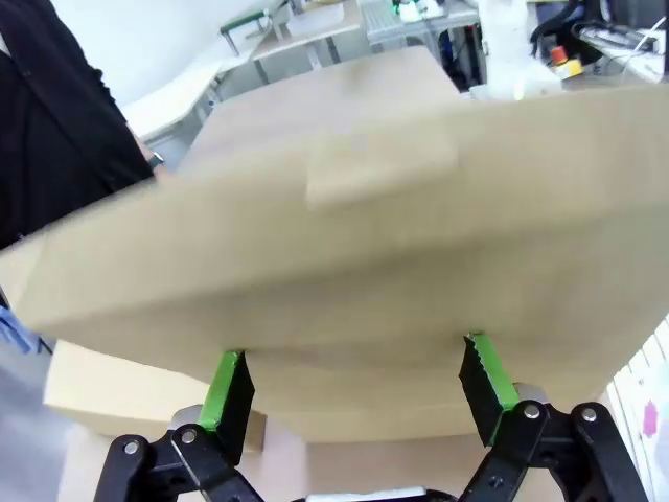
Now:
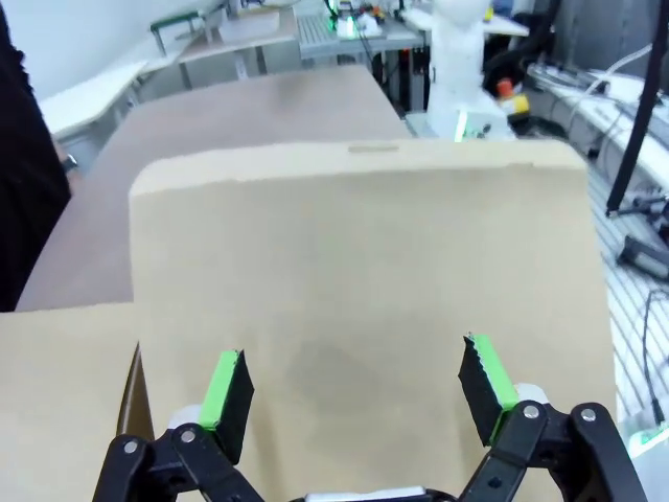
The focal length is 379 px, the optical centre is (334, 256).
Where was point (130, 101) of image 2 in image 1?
[210, 100]
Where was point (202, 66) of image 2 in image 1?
[276, 61]
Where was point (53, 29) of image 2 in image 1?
[123, 42]
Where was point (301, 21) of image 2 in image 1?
[365, 9]
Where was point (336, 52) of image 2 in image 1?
[402, 35]
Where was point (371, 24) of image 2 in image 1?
[432, 5]
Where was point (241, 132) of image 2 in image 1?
[318, 116]
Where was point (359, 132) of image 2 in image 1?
[421, 107]
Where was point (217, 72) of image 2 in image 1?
[292, 65]
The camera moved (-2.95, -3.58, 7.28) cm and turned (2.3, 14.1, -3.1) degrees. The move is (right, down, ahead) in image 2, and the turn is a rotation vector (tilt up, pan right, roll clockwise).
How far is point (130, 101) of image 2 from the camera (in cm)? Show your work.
In image 1: (210, 100)
Lens distortion: too large to triangulate
Depth by eye ≈ 147.2 cm
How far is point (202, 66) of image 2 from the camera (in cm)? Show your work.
In image 1: (276, 61)
Lens distortion: too large to triangulate
Depth by eye ≈ 210.2 cm
